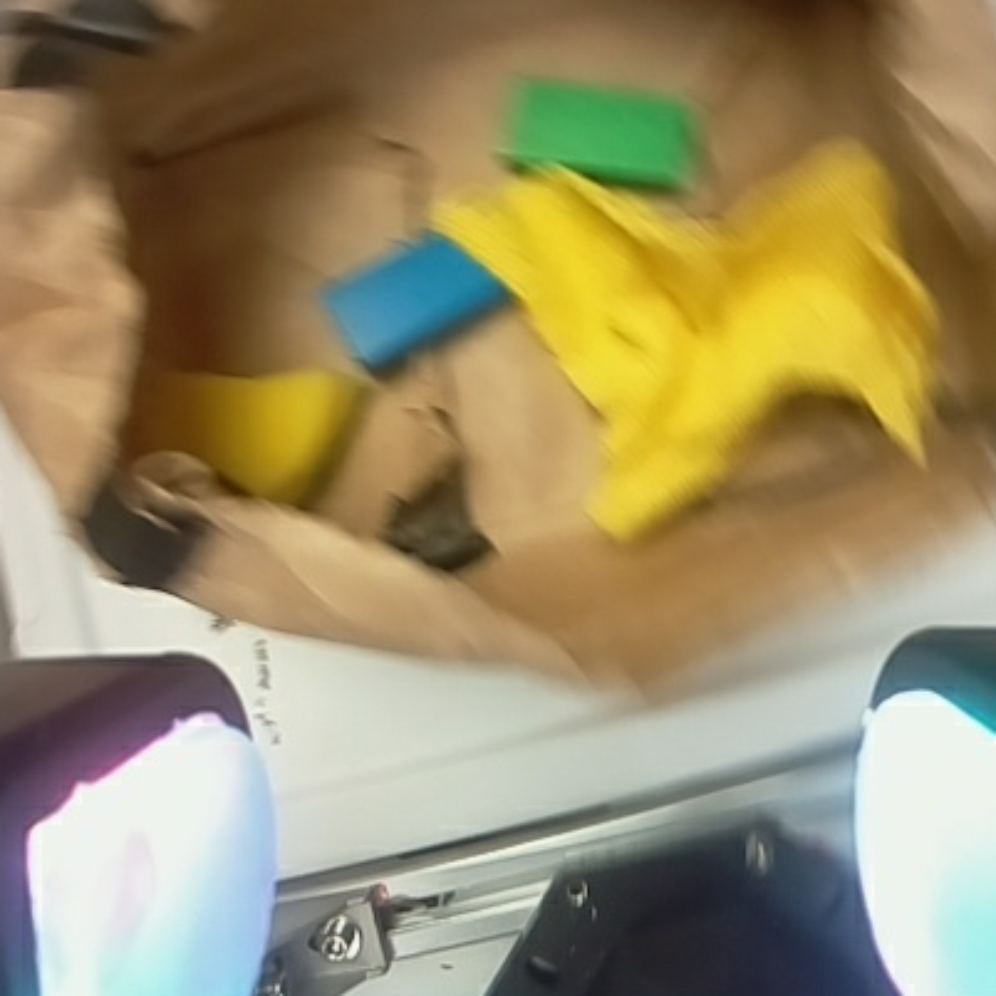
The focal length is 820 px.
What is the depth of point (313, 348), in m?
0.28
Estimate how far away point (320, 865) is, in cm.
27.2
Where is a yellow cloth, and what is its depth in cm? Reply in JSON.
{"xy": [685, 323], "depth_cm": 26.5}
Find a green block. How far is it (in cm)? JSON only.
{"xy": [630, 137], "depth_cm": 27.6}
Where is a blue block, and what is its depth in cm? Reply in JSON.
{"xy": [424, 291], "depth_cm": 27.1}
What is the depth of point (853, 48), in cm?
26.6
